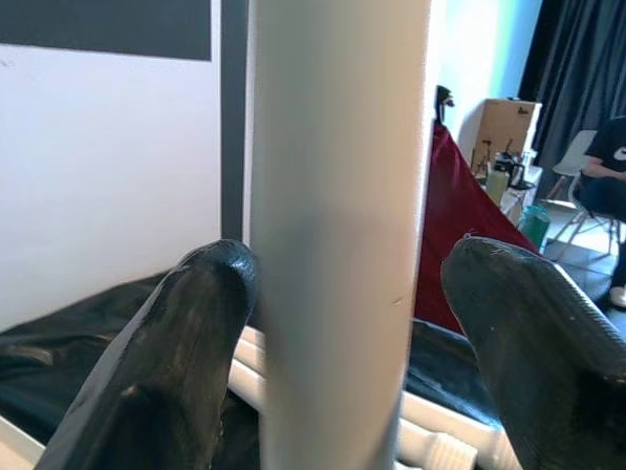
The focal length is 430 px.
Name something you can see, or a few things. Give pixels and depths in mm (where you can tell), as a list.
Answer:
- leg (333, 252): 88 mm
- person (623, 178)

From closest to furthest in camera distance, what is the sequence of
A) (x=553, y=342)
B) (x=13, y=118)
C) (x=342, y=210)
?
(x=553, y=342)
(x=342, y=210)
(x=13, y=118)

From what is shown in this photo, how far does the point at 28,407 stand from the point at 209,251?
1.482 feet

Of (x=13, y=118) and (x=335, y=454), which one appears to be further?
(x=13, y=118)

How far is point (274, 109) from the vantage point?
0.280 feet

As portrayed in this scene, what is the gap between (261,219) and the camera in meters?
0.092

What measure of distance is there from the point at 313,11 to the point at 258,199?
1.51 inches

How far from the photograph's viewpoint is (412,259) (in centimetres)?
9.1

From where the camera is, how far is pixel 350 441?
0.305ft

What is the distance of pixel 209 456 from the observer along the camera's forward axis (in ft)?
0.229

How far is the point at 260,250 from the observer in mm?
94

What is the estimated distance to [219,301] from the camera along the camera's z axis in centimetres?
7.5

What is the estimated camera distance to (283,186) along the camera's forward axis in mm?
88

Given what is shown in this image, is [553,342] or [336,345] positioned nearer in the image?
[553,342]

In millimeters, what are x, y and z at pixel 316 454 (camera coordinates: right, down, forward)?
(1, 49, 94)

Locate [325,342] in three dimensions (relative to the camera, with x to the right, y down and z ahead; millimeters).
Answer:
(3, 23, 91)

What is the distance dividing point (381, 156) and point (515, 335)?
41 millimetres

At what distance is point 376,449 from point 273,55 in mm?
87
